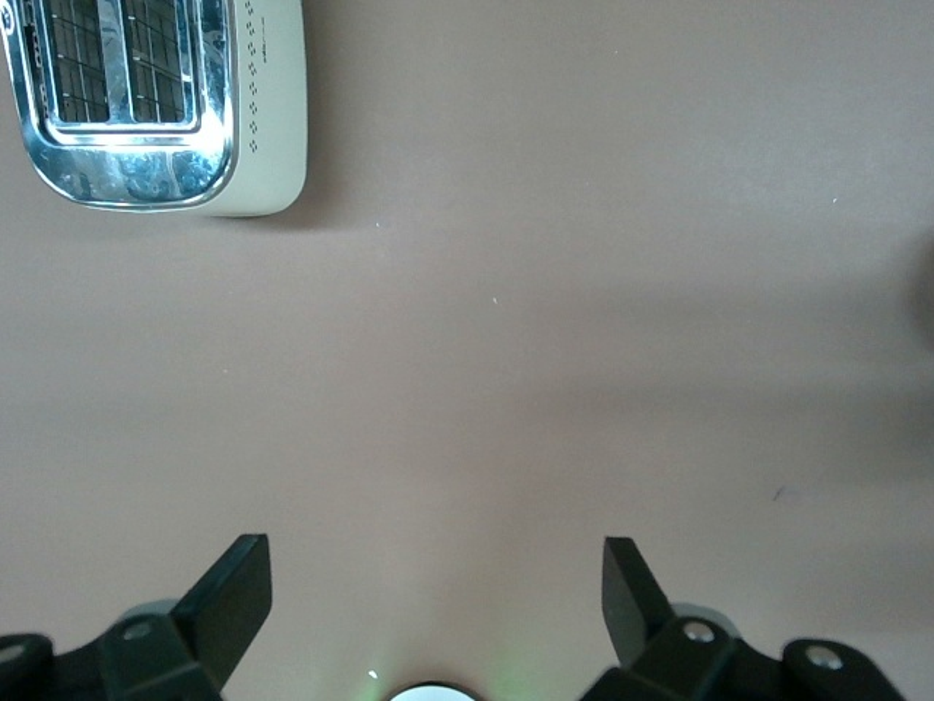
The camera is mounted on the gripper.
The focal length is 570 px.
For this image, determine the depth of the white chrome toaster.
39.9 cm
